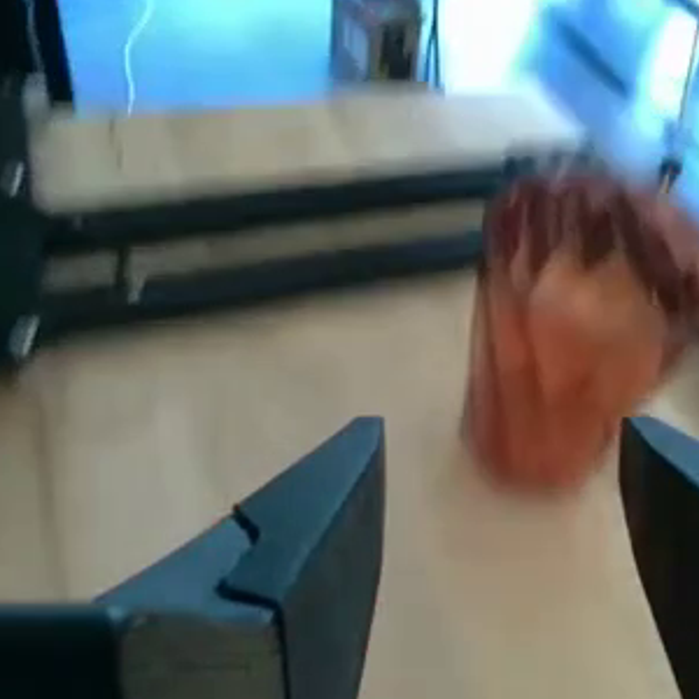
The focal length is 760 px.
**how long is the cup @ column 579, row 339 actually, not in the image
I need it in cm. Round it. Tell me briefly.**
Approximately 13 cm.

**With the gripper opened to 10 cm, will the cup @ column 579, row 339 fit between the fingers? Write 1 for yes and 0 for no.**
1

